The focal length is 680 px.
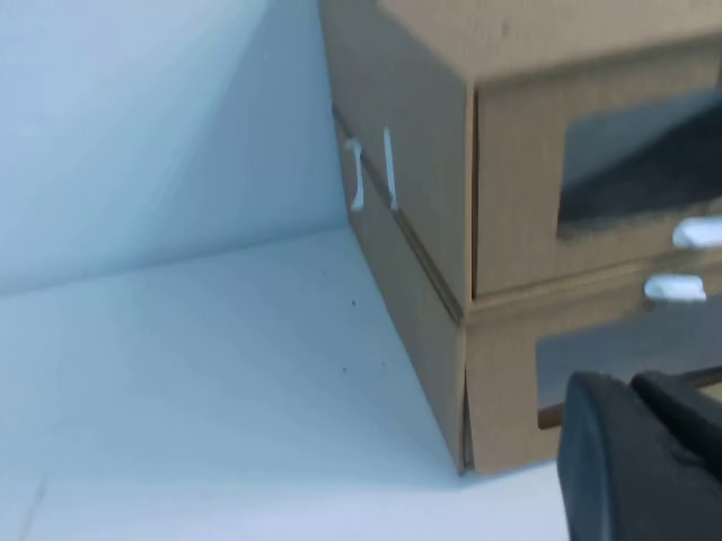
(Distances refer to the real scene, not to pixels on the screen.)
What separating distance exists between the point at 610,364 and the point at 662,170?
0.142 meters

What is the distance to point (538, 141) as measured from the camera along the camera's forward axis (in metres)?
0.328

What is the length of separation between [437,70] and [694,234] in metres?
0.172

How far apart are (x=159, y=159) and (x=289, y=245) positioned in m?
0.160

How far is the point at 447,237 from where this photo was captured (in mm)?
380

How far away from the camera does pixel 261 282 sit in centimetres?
69.3

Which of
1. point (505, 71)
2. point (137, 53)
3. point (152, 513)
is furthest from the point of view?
point (137, 53)

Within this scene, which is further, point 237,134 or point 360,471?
point 237,134

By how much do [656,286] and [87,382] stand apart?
18.17 inches

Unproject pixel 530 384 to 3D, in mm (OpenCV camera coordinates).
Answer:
(111, 66, 429)

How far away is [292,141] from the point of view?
0.700 metres

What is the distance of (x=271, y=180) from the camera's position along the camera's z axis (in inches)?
28.32

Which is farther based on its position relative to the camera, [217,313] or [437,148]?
[217,313]

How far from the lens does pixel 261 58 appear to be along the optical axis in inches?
25.54

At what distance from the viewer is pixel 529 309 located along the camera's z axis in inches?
15.27

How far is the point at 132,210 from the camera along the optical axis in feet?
2.322

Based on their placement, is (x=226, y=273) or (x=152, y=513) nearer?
(x=152, y=513)

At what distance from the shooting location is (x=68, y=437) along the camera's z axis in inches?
21.57

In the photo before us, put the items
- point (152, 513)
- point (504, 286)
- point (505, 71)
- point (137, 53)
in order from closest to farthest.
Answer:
point (505, 71), point (504, 286), point (152, 513), point (137, 53)

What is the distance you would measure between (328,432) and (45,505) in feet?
0.685

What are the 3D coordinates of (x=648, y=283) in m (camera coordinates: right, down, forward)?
(0.170, 0.002, 0.398)

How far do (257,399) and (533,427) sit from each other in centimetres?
22.3

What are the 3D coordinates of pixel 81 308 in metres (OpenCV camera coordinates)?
(-0.273, 0.029, 0.692)
